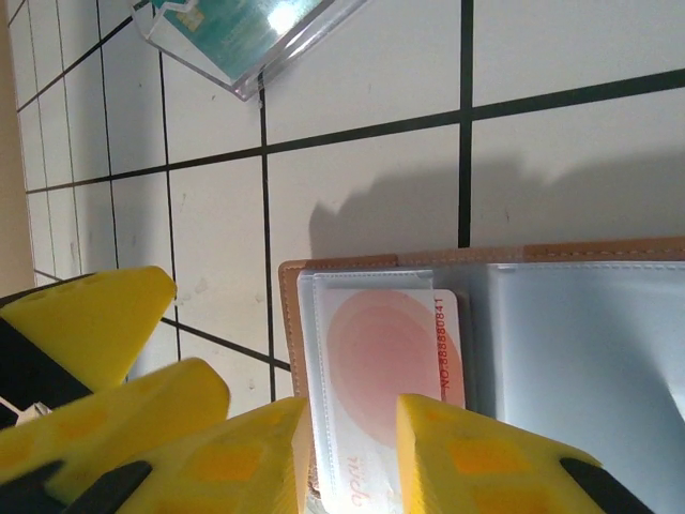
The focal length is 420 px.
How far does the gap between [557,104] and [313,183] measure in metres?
0.094

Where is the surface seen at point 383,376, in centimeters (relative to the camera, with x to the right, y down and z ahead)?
(1.4, 3.9, 14.2)

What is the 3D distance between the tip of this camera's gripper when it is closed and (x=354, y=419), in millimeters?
66

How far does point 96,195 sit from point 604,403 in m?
0.382

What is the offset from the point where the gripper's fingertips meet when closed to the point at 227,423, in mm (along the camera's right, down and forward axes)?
(-23, -5, -16)

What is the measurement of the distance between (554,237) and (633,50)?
4.6cm

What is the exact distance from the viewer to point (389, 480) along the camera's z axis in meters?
0.146

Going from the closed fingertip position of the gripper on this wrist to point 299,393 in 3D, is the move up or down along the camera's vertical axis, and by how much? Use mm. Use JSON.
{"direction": "down", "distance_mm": 24}

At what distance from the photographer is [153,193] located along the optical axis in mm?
278

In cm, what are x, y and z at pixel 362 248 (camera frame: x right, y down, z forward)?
(0.8, -0.5, 15.9)

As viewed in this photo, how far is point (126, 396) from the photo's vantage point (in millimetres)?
90

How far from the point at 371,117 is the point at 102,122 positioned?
0.905 ft

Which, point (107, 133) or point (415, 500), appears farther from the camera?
point (107, 133)

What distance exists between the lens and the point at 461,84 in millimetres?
126

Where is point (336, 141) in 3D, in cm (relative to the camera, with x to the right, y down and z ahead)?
(-0.2, -4.6, 16.3)

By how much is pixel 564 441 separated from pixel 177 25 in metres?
0.196

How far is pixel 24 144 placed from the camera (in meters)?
0.520

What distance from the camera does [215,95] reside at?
0.709 ft

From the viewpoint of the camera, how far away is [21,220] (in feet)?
1.842

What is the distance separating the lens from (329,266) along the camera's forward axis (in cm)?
16.8

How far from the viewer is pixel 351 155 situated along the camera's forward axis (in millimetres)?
158

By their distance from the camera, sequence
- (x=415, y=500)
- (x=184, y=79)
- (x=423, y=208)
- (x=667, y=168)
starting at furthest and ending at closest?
(x=184, y=79) > (x=423, y=208) > (x=667, y=168) > (x=415, y=500)

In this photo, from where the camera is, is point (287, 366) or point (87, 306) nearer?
point (87, 306)

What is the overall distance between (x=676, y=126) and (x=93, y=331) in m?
0.207

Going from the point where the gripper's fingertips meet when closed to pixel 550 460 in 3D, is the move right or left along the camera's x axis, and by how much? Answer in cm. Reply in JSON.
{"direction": "right", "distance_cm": 2.9}

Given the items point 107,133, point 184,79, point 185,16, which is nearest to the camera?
point 185,16

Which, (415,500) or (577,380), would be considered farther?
(577,380)
